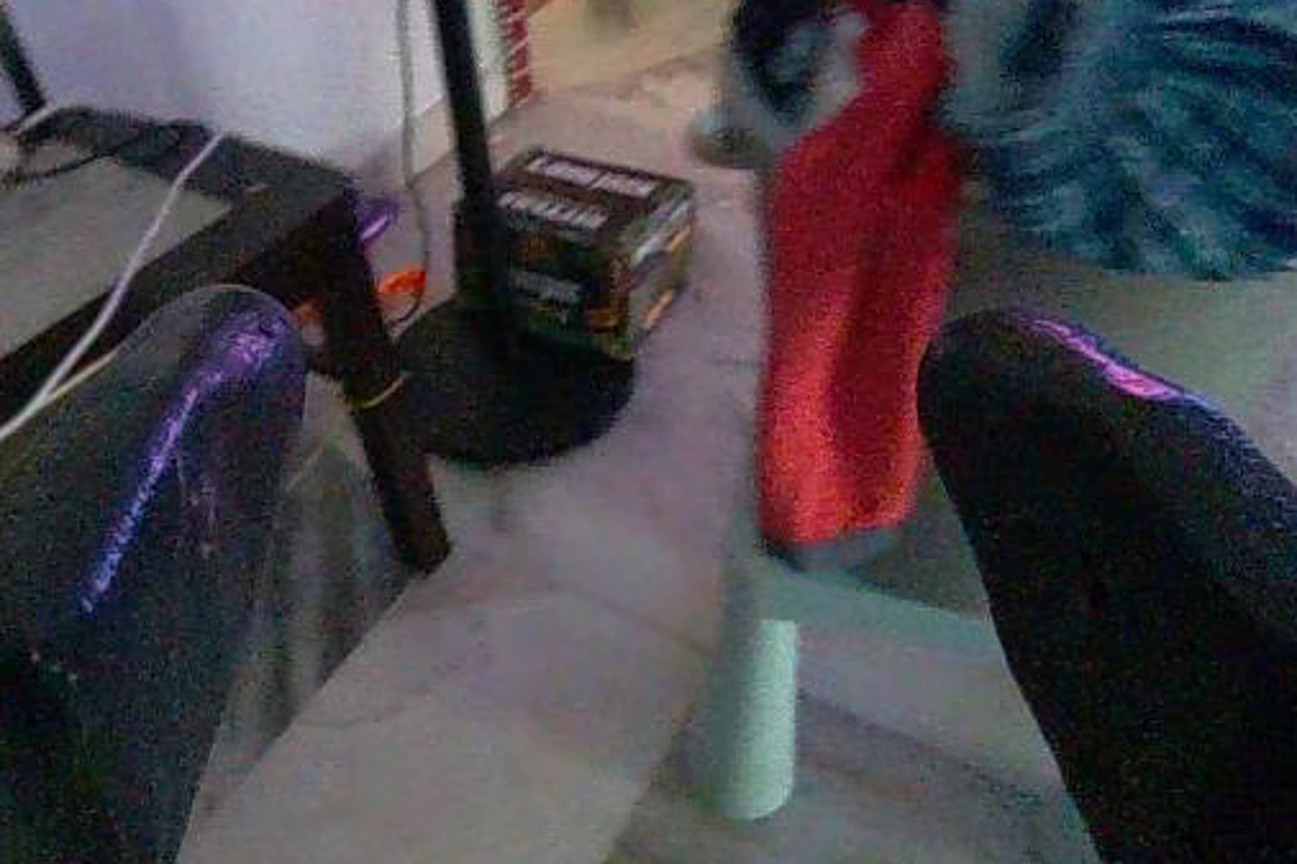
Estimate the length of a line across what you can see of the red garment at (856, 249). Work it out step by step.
Physical size ≈ 24.8 cm
Edge pixels: (820, 540), (888, 0)
Size in the image = √((888 - 820)² + (540 - 0)²) = 544 px
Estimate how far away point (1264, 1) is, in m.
0.348
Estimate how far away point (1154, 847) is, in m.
0.069
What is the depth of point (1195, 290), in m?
0.420
